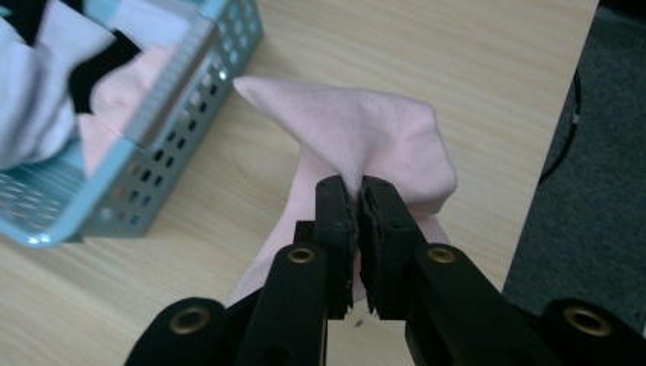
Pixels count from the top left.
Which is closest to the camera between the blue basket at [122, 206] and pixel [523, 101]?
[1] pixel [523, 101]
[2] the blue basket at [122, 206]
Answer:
[2]
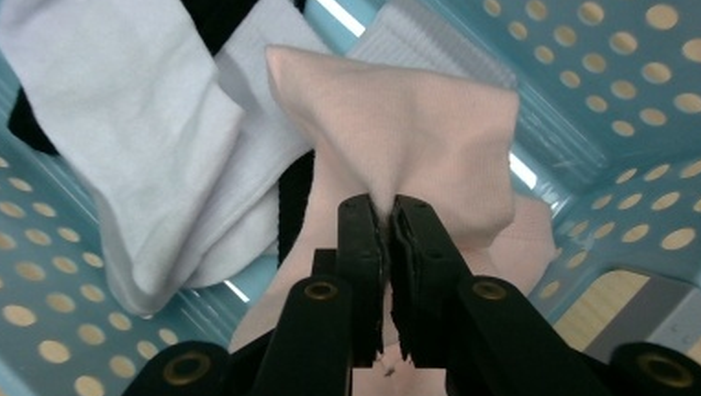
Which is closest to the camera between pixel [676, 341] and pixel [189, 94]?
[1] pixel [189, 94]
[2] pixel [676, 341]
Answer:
[2]
